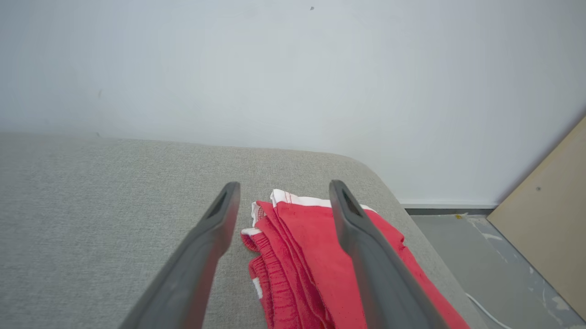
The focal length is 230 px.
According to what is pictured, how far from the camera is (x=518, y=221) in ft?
2.542

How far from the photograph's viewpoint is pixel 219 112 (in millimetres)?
461

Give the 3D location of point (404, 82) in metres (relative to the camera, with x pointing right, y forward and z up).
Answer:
(0.246, 0.483, 0.214)

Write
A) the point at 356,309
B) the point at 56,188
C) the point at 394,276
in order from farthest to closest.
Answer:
the point at 56,188 → the point at 356,309 → the point at 394,276

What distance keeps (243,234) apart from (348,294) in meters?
0.099

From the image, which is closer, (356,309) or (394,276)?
(394,276)

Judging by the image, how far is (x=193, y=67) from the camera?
1.326ft

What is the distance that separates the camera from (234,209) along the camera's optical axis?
0.097m

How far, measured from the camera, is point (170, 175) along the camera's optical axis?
255mm

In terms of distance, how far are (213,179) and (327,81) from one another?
0.326m

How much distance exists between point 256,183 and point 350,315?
180 mm

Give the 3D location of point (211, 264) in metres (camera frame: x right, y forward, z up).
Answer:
(-0.028, 0.075, -0.029)

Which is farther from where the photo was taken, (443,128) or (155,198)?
(443,128)

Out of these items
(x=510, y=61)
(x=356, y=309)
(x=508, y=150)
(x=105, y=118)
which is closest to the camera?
(x=356, y=309)

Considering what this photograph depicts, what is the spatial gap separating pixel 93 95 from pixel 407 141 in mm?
703

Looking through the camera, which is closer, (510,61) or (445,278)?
(445,278)

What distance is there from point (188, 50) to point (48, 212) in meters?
0.329

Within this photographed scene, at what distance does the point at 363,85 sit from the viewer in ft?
1.555

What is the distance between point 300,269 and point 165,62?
434 millimetres

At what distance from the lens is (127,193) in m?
0.221

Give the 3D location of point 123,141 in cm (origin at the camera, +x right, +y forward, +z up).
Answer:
(-24.1, 31.1, 5.5)

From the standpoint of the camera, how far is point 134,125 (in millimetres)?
450

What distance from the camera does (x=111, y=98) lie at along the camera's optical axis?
16.21 inches
